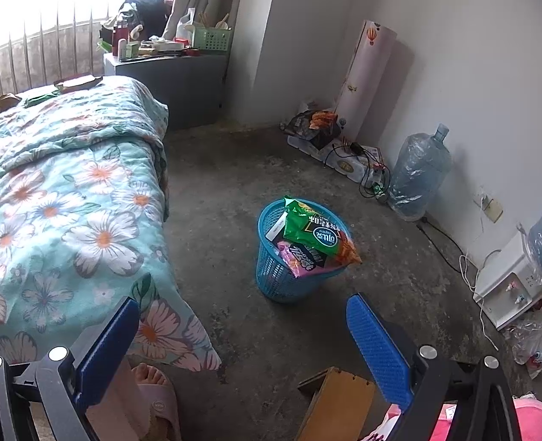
Operator: Between the grey nightstand at column 176, row 85 and the point at column 438, row 340, which is at greater depth?
Robot: Of the two, the grey nightstand at column 176, row 85 and the point at column 438, row 340, the farther is the grey nightstand at column 176, row 85.
Operator: The wooden board at column 329, row 427 is how far from the camera?
Robot: In camera coordinates, the wooden board at column 329, row 427 has a depth of 39.2 centimeters.
Operator: The point at column 425, row 191 is how far from the camera?
Robot: The picture puts the point at column 425, row 191 at a depth of 113.6 centimeters.
Operator: Let me know the depth of the slipper at column 154, row 389.
Robot: The slipper at column 154, row 389 sits 45.5 centimeters from the camera.
Operator: Of the two, the point at column 284, row 400 and the point at column 153, row 407, which is closest to the camera?
Robot: Between the point at column 284, row 400 and the point at column 153, row 407, the one more in the foreground is the point at column 153, row 407.
Operator: What's the z-distance of the green chip bag at column 314, row 230 from the camera?
Robot: In camera coordinates, the green chip bag at column 314, row 230 has a depth of 60.8 centimeters.
